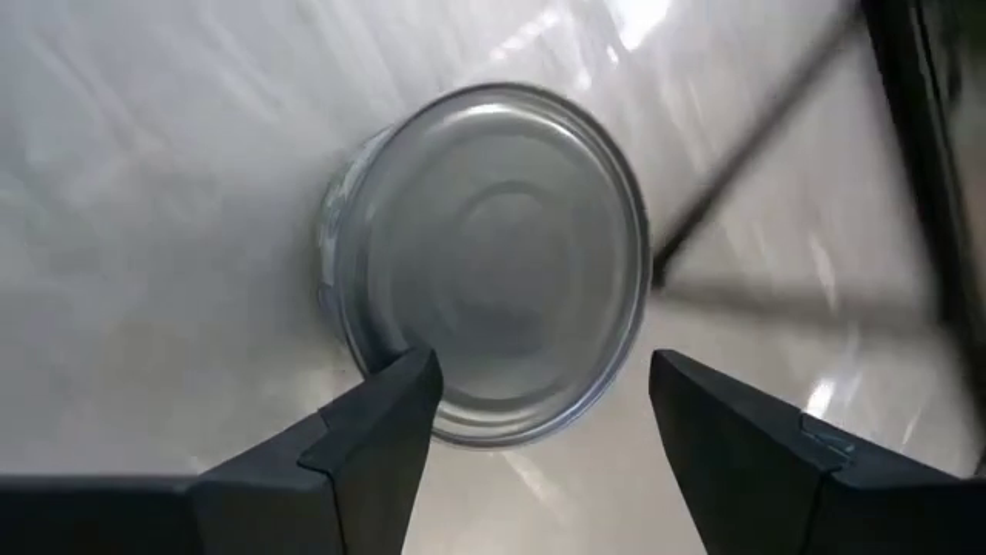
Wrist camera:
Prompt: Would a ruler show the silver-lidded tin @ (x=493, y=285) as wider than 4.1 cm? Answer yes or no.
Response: yes

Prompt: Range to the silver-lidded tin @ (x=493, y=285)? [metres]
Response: 0.111 m, roughly.

